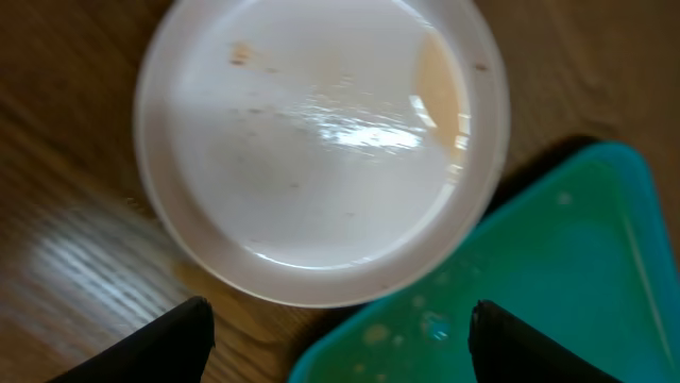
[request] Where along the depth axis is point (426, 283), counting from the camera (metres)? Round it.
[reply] Estimated at 0.24 metres.
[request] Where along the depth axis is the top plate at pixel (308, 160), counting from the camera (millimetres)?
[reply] I'd estimate 195 millimetres.
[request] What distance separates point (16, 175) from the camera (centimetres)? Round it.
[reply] Estimated at 17 centimetres.
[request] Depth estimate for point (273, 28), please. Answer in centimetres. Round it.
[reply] It's 17 centimetres away.
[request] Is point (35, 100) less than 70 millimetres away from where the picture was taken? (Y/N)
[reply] N.
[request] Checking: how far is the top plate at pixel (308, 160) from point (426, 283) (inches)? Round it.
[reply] Best guess: 5 inches.
